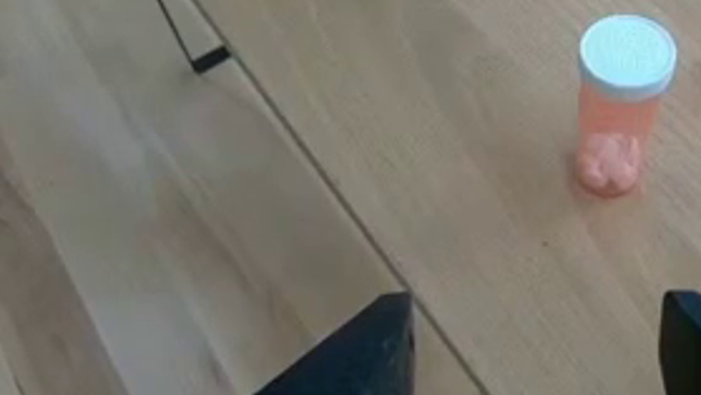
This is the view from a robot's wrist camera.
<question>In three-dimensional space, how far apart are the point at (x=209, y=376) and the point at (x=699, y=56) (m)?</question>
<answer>0.272 m</answer>
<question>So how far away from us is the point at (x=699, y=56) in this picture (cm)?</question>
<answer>28.3 cm</answer>
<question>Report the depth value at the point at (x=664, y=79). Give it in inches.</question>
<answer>8.2 in</answer>
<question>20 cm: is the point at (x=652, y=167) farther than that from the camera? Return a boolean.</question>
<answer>true</answer>
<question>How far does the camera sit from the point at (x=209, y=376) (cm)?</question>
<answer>41.2 cm</answer>
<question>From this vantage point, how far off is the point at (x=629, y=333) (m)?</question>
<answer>0.235 m</answer>
